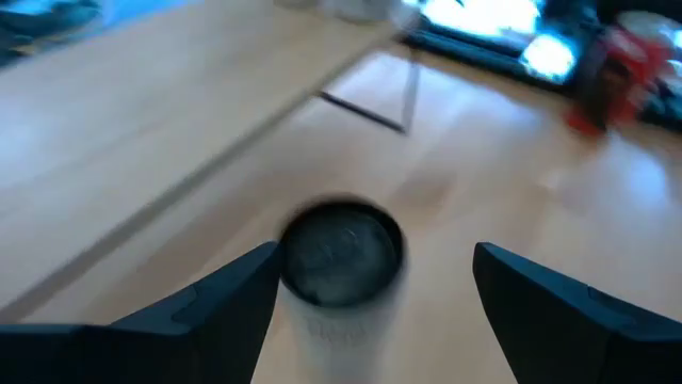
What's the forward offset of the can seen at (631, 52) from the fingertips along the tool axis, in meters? 0.275 meters
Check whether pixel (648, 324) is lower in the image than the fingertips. yes
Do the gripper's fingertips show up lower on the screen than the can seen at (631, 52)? yes
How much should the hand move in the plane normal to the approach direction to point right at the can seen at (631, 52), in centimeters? 27.7 centimeters right, 7.3 centimeters up
